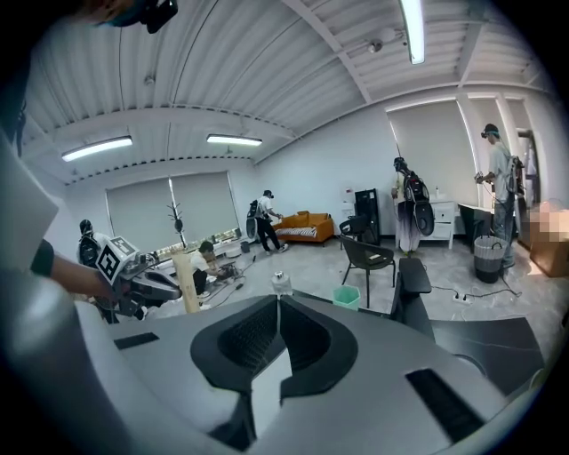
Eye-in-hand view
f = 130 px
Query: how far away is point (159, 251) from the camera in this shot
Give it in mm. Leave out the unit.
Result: 2752
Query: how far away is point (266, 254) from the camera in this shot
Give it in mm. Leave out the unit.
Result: 3119
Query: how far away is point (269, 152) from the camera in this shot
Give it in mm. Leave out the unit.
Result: 3579
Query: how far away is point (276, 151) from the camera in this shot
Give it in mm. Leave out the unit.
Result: 3554
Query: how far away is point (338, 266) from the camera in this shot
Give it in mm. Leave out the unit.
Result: 1934
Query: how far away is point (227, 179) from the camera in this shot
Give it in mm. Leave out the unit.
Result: 3796
